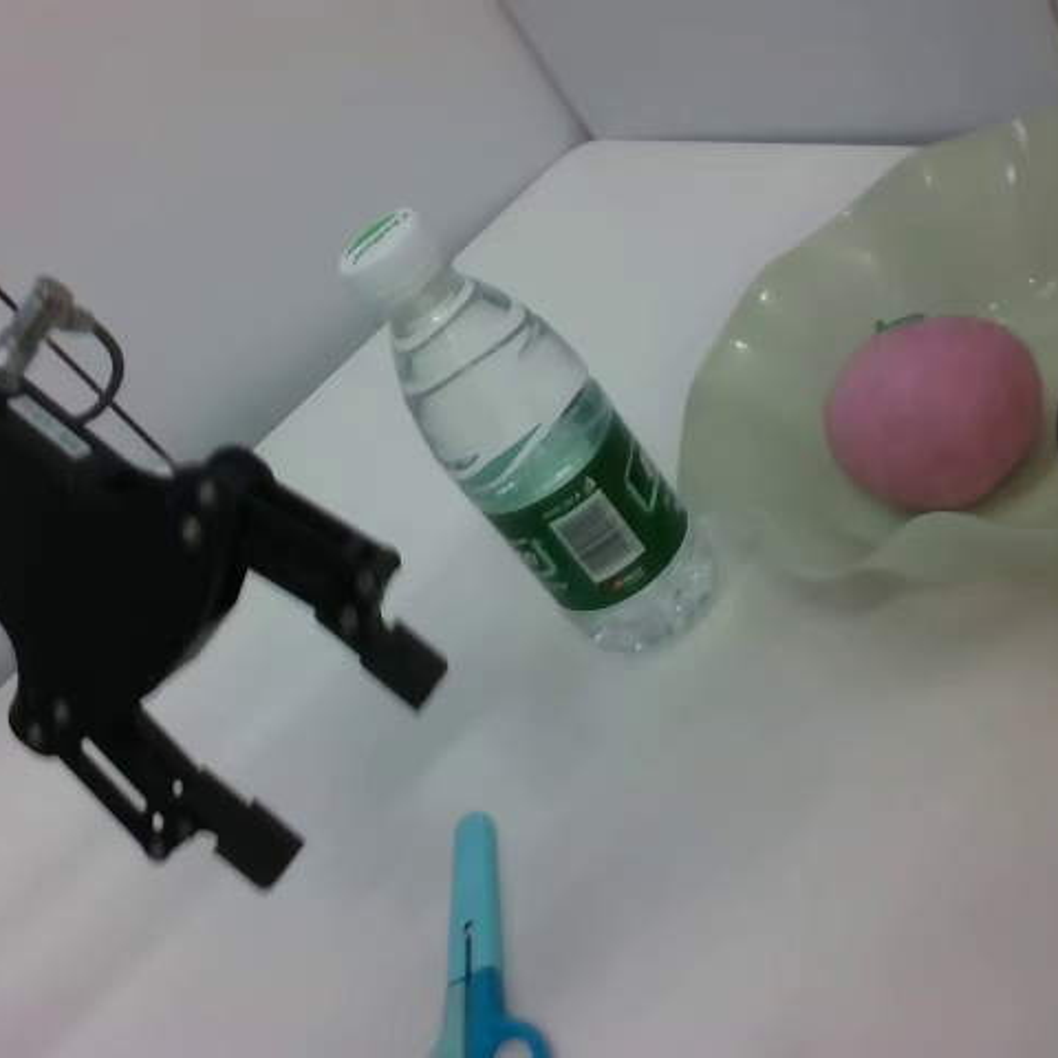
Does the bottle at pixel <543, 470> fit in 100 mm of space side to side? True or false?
True.
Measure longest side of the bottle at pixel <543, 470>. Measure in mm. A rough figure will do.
179 mm.
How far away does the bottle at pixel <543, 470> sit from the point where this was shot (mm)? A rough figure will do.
440 mm.
